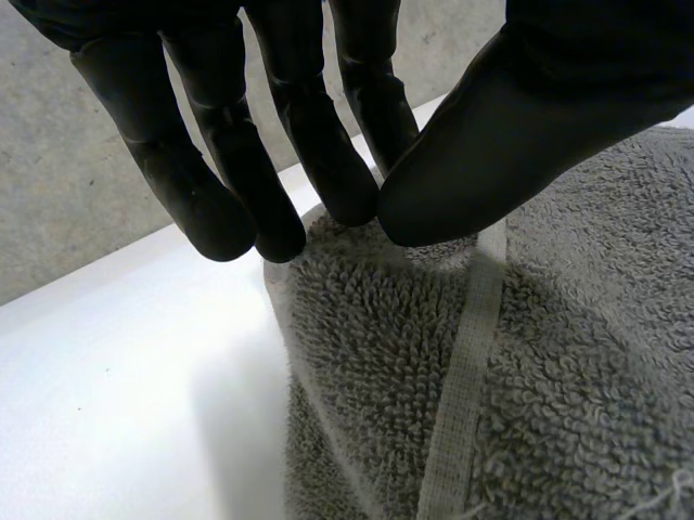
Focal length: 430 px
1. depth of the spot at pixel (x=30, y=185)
Measured from the camera, the spot at pixel (x=30, y=185) is 0.560m away.
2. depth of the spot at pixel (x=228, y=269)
Measured from the camera, the spot at pixel (x=228, y=269) is 0.392m away.
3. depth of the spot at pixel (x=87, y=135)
Measured from the camera, the spot at pixel (x=87, y=135) is 0.576m away.
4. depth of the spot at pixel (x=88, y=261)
Measured from the camera, the spot at pixel (x=88, y=261) is 0.613m away.
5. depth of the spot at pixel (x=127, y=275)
Measured from the camera, the spot at pixel (x=127, y=275) is 0.488m away.
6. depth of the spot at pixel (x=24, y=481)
Measured from the camera, the spot at pixel (x=24, y=481) is 0.220m away.
